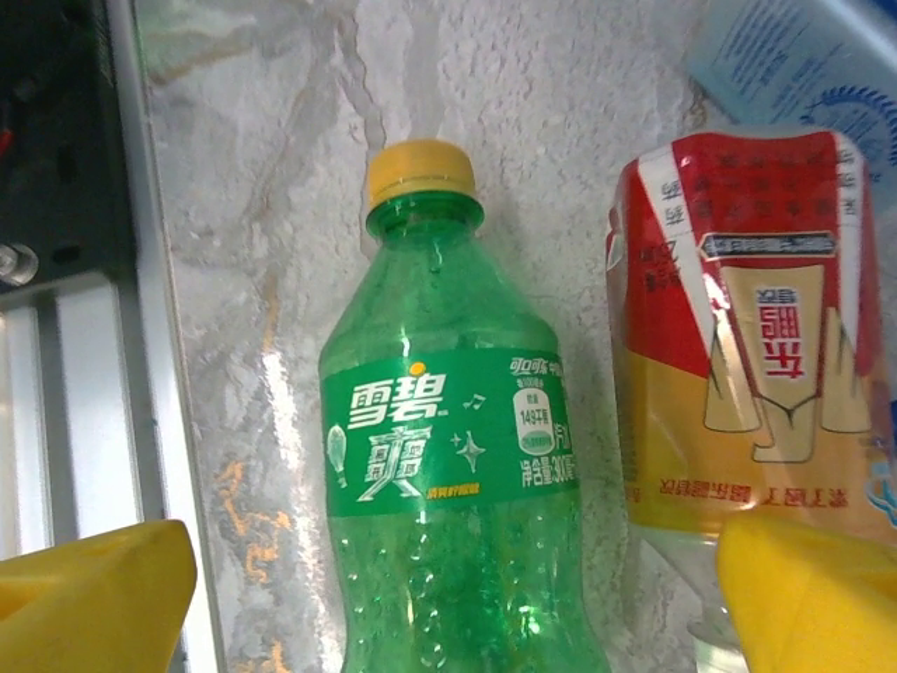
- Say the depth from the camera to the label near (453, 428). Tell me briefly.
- It's about 111 mm away.
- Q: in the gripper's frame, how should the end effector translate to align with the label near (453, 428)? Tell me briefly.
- Approximately 0 mm to the left and 8 mm up.
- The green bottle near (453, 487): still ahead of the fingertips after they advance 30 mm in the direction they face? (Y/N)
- N
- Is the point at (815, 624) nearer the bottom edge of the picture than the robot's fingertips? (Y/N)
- Y.
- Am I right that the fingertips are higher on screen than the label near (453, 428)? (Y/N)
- N.
